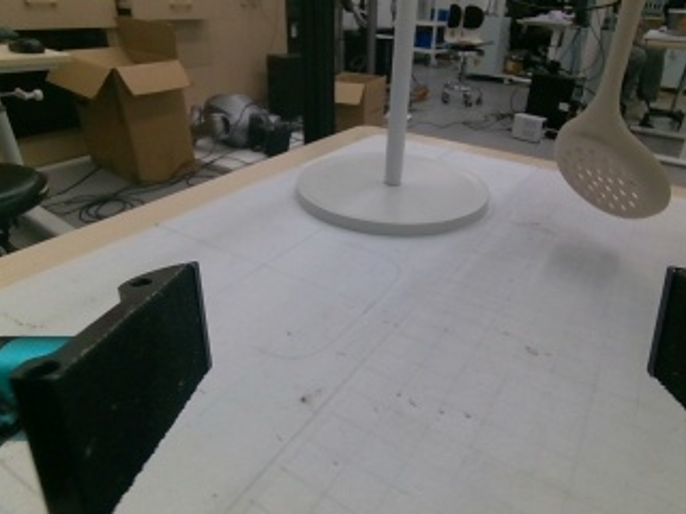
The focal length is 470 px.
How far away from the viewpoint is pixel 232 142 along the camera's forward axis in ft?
8.673

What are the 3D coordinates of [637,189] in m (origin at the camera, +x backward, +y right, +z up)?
(-0.337, 0.226, 0.052)

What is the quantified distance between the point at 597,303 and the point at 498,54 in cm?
423.7

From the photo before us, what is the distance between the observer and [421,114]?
3.461 metres

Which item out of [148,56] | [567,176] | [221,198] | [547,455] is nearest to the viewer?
[547,455]

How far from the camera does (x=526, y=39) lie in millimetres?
3841

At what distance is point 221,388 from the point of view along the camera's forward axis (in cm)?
26.5

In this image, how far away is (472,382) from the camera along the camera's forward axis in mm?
268

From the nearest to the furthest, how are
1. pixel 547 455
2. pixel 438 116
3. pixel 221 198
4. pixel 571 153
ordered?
pixel 547 455 < pixel 571 153 < pixel 221 198 < pixel 438 116

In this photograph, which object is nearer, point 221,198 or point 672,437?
point 672,437

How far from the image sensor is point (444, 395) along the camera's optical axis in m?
0.259

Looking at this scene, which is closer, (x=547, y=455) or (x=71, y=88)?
(x=547, y=455)

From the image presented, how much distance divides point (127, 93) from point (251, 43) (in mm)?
1292

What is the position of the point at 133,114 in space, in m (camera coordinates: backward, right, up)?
(-2.026, -0.873, 0.599)

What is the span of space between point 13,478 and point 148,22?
2.354 m

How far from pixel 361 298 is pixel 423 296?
0.152ft

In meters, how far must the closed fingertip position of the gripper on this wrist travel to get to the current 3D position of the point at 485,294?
0.253

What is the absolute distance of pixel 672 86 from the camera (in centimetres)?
344.5

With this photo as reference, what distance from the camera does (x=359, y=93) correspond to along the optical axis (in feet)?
8.620

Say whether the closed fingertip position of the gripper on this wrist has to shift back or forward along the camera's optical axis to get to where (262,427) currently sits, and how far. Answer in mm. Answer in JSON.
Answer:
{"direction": "forward", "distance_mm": 129}

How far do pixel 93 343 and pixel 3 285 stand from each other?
0.364 metres

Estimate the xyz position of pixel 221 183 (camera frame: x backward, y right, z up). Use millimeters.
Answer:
(-539, -136, 84)

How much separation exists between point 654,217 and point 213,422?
49.1 cm

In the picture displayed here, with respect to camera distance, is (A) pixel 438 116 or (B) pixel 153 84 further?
(A) pixel 438 116

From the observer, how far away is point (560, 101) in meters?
3.085

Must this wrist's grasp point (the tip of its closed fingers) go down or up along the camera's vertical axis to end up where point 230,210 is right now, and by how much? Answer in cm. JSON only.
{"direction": "up", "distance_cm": 5.3}

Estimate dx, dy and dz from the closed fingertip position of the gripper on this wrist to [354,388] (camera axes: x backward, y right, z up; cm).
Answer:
(-15.2, -1.2, -6.7)
